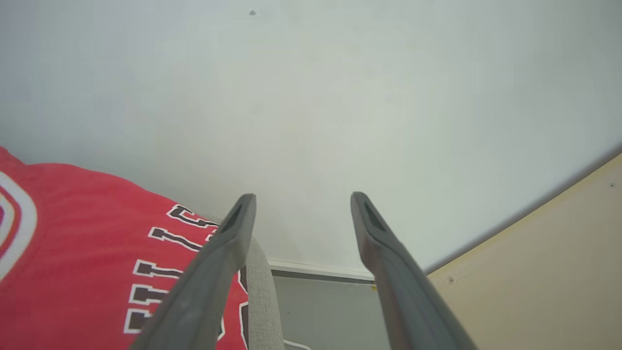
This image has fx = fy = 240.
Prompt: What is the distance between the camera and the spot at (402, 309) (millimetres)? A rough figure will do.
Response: 61 millimeters

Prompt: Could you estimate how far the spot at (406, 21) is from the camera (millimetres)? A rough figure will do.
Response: 282 millimeters

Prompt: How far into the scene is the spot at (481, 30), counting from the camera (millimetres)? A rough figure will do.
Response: 304 millimeters

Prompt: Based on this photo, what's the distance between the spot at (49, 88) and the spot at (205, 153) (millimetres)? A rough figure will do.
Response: 185 millimeters

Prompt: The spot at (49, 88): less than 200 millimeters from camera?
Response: nope

